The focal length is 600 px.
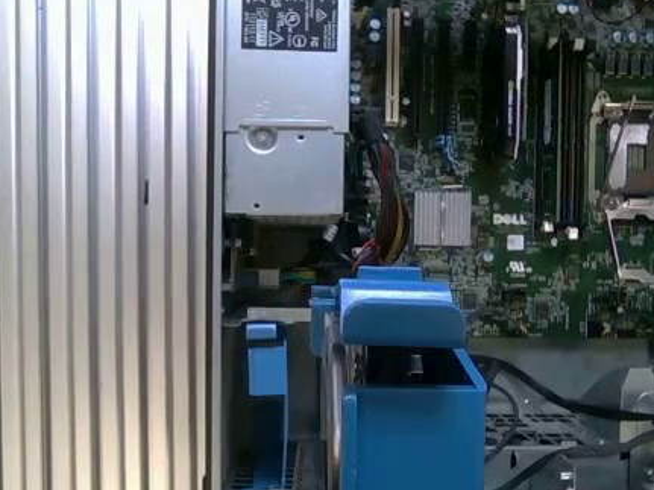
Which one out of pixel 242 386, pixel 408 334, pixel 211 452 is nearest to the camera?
pixel 408 334

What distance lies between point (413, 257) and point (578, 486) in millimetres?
193

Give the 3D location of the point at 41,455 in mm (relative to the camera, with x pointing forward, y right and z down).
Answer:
(451, -222, 164)

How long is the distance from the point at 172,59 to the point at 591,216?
35.2 cm

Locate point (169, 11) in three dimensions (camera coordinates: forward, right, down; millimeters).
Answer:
(484, -125, -185)

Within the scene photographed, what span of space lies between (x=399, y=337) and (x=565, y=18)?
0.462 m

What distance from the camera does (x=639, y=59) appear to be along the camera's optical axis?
18.86 inches

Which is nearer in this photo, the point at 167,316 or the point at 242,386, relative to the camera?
the point at 242,386

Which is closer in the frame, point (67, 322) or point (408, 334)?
point (408, 334)

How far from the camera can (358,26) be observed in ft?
1.508

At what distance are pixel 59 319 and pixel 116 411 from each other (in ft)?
0.277

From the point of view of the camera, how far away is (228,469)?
0.375 m

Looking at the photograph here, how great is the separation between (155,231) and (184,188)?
0.040m

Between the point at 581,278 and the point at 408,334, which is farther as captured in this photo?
the point at 581,278

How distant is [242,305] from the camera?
13.59 inches

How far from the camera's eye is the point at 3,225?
461 millimetres

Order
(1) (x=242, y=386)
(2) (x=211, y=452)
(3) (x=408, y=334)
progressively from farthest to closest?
(1) (x=242, y=386) > (2) (x=211, y=452) > (3) (x=408, y=334)

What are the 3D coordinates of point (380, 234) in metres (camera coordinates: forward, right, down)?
(0.403, 0.035, -0.007)

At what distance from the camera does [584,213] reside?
1.559 feet

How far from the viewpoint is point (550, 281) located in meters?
0.476

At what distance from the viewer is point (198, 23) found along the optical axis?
1.594 ft

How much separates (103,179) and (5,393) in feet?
0.601

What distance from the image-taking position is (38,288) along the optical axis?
460 mm
